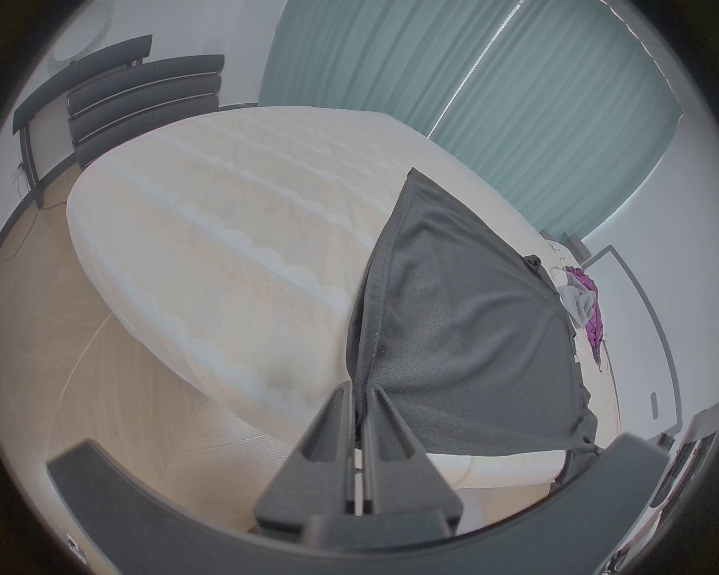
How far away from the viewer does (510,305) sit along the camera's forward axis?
22.5cm

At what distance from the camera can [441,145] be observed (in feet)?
3.97

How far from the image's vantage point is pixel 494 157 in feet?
3.65

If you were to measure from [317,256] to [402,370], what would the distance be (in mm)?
105

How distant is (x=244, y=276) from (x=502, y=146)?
5.856 ft

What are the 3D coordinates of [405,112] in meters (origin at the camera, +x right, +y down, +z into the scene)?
(0.350, -1.320, 1.136)

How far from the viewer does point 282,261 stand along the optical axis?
138 mm

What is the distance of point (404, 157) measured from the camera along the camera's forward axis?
428 mm

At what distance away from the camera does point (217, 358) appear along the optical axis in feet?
0.31

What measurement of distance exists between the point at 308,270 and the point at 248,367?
7.9 cm

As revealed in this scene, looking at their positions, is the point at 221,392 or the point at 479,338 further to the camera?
the point at 479,338

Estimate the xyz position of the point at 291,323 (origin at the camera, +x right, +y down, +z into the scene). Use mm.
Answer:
(-43, 23, 119)

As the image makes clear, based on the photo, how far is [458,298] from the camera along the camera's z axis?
179mm

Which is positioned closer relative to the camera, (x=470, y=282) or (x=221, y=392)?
(x=221, y=392)

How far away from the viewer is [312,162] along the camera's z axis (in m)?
0.24

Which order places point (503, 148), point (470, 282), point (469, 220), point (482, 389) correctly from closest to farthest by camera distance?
point (482, 389) < point (470, 282) < point (469, 220) < point (503, 148)

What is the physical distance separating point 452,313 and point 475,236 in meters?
0.19

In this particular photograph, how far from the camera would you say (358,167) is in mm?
281

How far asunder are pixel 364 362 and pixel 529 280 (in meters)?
0.42

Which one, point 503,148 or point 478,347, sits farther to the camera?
point 503,148

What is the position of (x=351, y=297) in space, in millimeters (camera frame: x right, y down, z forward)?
(-6, 8, 146)

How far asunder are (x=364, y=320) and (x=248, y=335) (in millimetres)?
72

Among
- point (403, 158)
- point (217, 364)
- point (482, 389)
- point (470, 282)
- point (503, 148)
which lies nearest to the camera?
point (217, 364)
